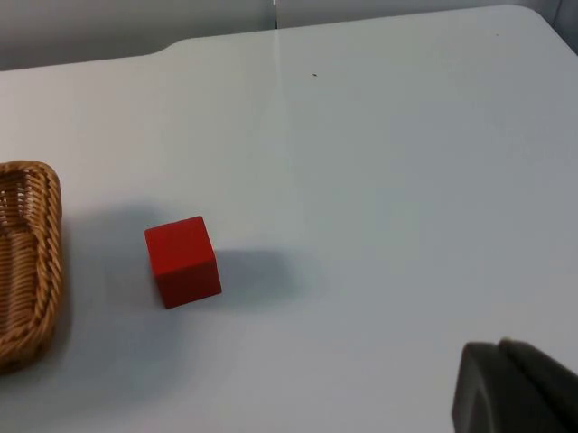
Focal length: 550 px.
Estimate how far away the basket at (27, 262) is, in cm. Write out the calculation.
True size ~ 17.5 cm
Edge pixels: (31, 161), (31, 362)
Size in the image = 362 - 161 = 201 px
Distance from the camera = focal length * true size / size in the image = 550 * 17.5 / 201 = 47.9 cm
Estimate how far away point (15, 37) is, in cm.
75.5
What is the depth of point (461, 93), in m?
0.646
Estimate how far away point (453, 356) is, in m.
0.424
